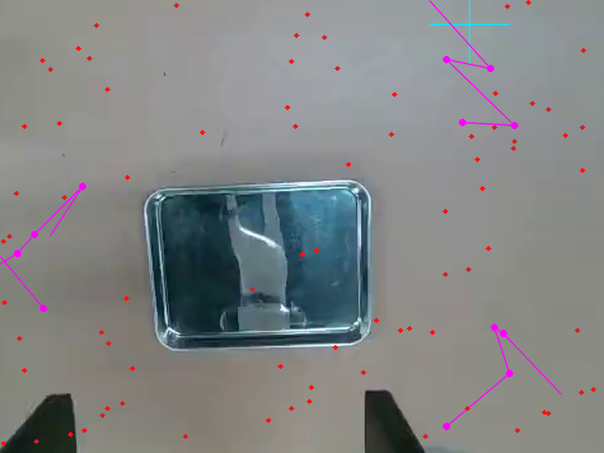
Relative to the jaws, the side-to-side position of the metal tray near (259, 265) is 18 mm to the right.
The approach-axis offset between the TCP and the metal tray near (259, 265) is 444 mm.
